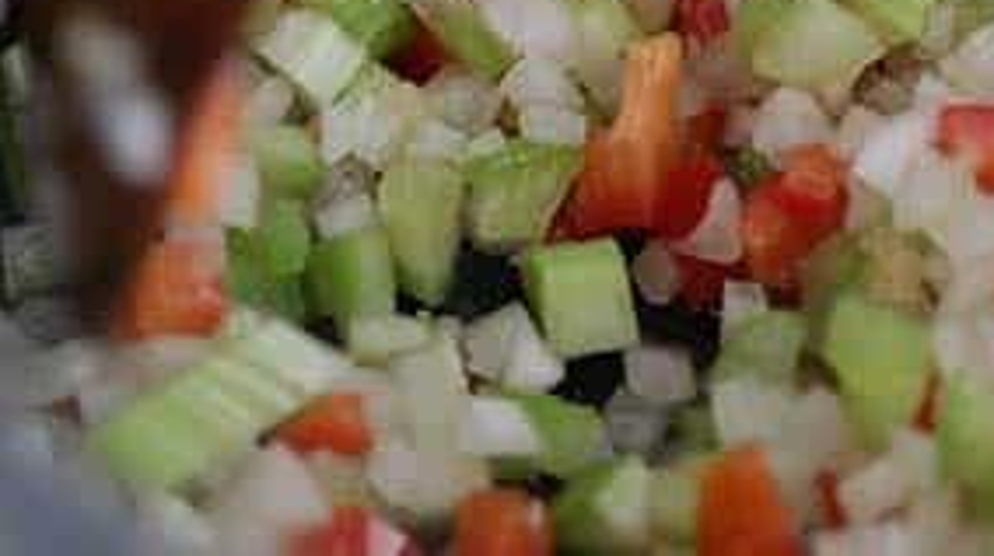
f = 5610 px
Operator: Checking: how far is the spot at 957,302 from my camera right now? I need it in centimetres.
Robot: roughly 50.5 cm
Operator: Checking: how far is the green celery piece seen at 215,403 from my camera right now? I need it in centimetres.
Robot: roughly 49.3 cm
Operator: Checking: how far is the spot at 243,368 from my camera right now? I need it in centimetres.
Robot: roughly 49.7 cm
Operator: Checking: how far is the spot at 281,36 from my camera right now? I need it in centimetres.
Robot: roughly 52.9 cm
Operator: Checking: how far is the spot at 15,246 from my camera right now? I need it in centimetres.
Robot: roughly 52.0 cm
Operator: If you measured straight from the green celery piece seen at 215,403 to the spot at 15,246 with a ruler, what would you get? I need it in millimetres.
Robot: roughly 36 mm
